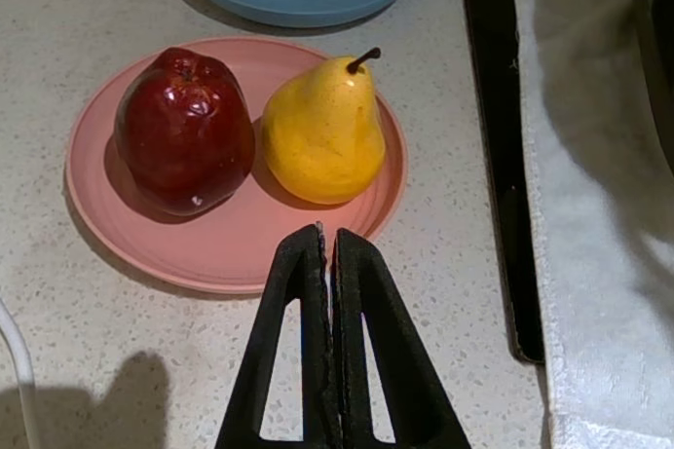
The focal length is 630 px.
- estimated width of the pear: 0.062 m
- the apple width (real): 0.069 m
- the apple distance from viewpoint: 0.310 m
